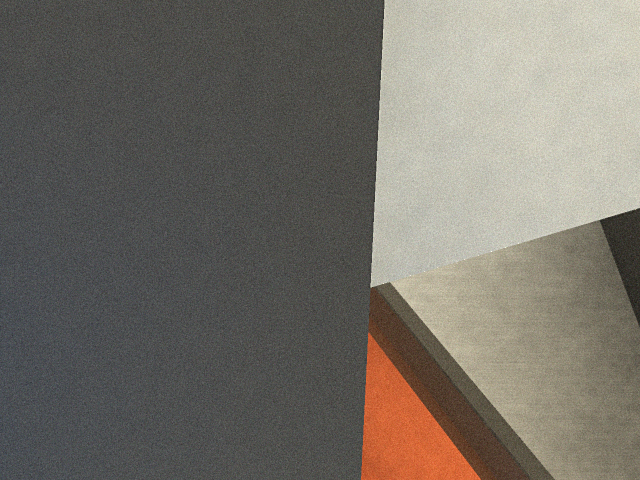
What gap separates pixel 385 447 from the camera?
2.266 feet

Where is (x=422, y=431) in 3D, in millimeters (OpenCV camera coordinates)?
(62, 115, 627)

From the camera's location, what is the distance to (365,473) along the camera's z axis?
0.721m

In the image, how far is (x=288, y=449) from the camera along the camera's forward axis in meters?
0.365

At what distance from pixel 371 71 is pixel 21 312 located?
0.383 ft

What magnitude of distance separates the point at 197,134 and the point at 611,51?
16.3 cm

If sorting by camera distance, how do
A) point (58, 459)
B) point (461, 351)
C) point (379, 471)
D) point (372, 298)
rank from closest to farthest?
point (58, 459) → point (372, 298) → point (379, 471) → point (461, 351)

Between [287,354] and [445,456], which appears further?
[445,456]

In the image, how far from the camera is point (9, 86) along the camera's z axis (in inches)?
9.69

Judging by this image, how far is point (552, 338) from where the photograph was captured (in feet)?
2.831

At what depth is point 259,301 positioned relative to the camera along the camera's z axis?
32.0 cm

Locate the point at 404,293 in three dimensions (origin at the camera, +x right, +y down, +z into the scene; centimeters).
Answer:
(7.4, 4.7, 90.8)

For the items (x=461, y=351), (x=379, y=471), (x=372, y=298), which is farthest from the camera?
(x=461, y=351)

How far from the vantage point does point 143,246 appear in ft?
0.948

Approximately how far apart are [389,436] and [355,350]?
342mm

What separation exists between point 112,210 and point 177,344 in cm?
5.5

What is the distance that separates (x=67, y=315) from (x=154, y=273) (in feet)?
0.087

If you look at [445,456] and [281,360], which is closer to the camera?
[281,360]

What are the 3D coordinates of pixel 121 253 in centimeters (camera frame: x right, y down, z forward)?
(-5.5, 0.4, 28.7)

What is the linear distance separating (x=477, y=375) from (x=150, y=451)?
52.5 centimetres

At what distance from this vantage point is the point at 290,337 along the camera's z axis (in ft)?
1.097

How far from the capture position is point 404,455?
0.664 meters

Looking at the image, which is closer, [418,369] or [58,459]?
[58,459]
